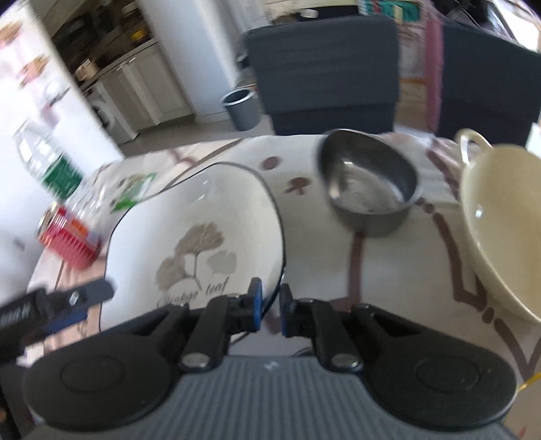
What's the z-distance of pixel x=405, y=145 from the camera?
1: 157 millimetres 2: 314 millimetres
2
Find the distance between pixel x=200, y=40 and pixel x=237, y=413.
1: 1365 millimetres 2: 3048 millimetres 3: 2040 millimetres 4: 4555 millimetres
3
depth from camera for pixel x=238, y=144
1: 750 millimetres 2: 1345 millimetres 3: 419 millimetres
3
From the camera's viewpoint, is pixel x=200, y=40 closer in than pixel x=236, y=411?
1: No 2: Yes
1
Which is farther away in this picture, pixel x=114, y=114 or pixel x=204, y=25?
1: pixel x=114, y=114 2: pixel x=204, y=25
1
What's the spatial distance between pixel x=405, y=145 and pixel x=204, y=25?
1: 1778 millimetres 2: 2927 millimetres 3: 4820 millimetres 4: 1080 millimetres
1
